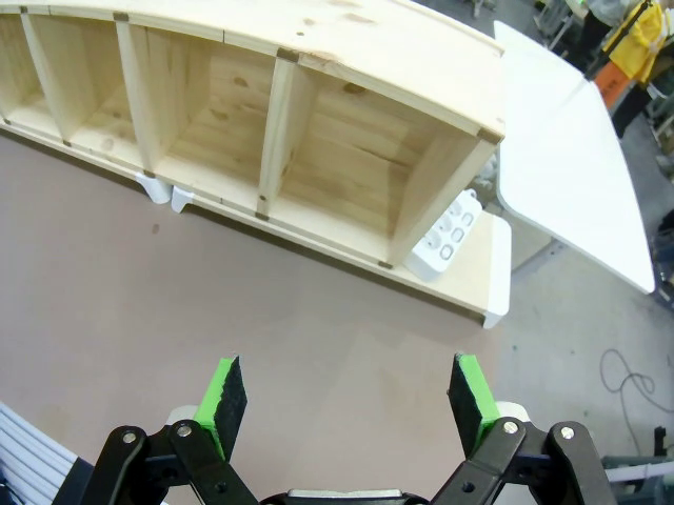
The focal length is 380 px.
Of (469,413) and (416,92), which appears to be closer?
(469,413)

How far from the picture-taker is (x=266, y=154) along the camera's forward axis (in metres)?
0.42

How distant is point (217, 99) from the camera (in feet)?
1.93

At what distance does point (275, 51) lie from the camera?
0.30 m

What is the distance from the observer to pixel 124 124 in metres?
0.53

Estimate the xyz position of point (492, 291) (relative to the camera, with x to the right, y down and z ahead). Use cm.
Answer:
(25.2, 4.9, 58.7)

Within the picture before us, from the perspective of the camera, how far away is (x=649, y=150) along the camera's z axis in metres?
3.39

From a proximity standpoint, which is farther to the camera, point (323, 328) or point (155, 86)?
point (323, 328)

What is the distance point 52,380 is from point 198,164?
38.5cm

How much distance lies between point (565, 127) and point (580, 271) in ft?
4.27

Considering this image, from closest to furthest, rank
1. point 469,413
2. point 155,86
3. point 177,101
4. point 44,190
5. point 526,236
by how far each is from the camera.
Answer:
point 469,413
point 155,86
point 177,101
point 44,190
point 526,236

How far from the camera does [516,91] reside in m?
1.08

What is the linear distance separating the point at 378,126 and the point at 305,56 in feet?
0.93

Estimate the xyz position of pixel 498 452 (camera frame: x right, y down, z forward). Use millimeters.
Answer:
(40, 47, 80)

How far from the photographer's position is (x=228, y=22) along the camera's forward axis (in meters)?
0.29

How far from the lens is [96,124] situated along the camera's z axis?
521mm

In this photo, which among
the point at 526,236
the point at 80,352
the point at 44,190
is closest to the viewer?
the point at 80,352

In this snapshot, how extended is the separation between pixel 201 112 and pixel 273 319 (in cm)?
36.2

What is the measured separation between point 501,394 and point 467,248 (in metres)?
1.24

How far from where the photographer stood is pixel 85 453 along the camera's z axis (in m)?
0.38

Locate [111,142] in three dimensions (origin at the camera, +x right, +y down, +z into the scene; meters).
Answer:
(-0.360, -0.189, 0.512)

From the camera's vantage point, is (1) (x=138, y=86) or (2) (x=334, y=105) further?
(2) (x=334, y=105)

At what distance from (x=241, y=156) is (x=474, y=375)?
520 mm
